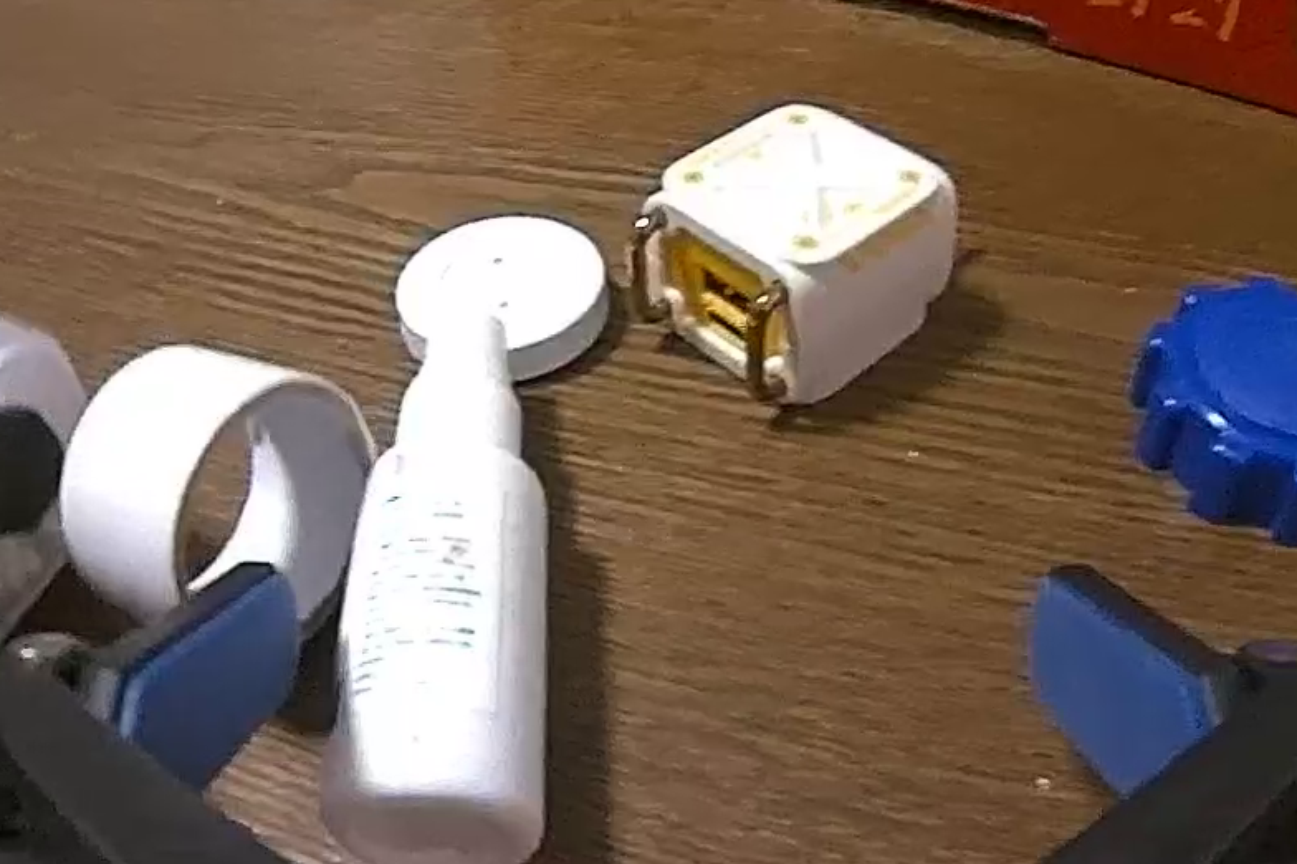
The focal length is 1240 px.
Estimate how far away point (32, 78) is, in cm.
33.8
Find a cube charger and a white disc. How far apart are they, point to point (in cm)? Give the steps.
Cube charger: at (799, 250), depth ≈ 20.1 cm
White disc: at (502, 292), depth ≈ 23.2 cm
Gap in the image plane ≈ 5.3 cm
Depth gap = 23.2 - 20.1 = 3.1 cm
Distance = sqrt(gap in the image plane^2 + depth gap^2) = sqrt(5.3^2 + 3.1^2) = 6.1 cm
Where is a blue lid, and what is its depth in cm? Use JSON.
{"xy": [1273, 408], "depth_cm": 18.7}
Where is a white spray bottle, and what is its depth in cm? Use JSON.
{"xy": [437, 633], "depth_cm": 15.3}
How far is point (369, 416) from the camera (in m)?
0.221
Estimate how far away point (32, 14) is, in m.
0.379
